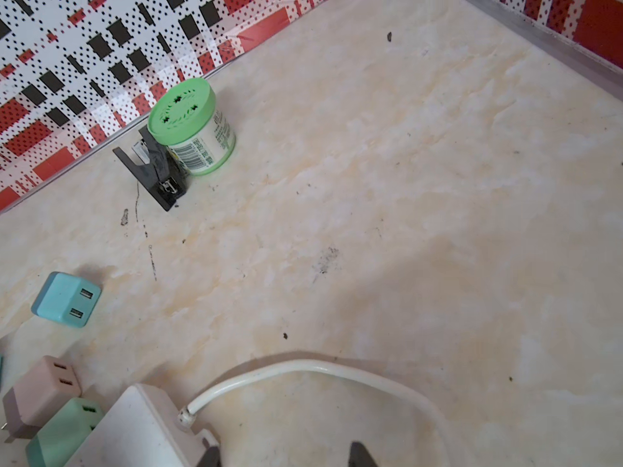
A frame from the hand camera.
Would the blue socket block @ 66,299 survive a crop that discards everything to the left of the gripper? no
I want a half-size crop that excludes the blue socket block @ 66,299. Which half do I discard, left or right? left
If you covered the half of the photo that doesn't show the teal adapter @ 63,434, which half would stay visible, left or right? left
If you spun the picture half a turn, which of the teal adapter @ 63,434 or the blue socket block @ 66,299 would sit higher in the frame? the teal adapter
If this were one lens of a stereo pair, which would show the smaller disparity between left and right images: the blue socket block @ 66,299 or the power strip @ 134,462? the blue socket block
